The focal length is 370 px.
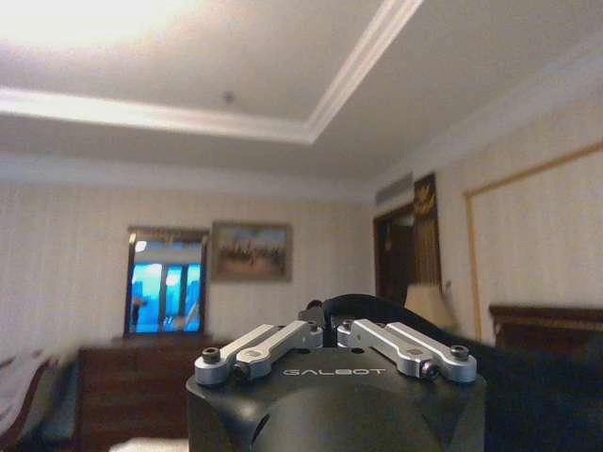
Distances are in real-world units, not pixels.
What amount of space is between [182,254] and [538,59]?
9.824 ft

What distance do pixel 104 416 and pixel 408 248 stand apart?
2888 millimetres

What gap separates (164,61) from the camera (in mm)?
2090

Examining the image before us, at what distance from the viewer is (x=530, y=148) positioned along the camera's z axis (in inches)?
84.05

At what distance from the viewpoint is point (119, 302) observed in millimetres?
3232

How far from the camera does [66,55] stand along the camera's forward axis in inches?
79.37

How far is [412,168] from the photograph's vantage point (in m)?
3.31

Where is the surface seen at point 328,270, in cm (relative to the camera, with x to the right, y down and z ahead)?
(26.6, 41.8, 382.4)

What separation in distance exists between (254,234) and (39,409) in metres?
2.11

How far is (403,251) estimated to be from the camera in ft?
12.06

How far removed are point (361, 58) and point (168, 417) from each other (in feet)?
9.24

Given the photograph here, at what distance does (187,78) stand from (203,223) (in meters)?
1.57

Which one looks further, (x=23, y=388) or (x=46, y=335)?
(x=46, y=335)

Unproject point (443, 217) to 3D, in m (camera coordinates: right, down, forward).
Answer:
(1.091, -0.100, 2.872)

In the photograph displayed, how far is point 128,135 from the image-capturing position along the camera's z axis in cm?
279.4

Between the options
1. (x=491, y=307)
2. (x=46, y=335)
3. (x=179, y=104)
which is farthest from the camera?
(x=46, y=335)

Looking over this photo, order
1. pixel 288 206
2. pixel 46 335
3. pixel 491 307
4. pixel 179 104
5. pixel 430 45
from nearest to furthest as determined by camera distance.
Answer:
pixel 430 45 < pixel 491 307 < pixel 179 104 < pixel 46 335 < pixel 288 206

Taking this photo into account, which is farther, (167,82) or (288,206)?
(288,206)

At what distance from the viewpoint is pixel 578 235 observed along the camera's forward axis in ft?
6.04

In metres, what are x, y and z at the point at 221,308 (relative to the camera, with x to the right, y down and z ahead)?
(-0.753, 0.734, 3.474)

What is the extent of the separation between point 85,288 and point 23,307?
47.0cm

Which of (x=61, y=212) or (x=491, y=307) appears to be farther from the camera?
(x=61, y=212)

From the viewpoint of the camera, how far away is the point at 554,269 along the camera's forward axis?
1.96 metres
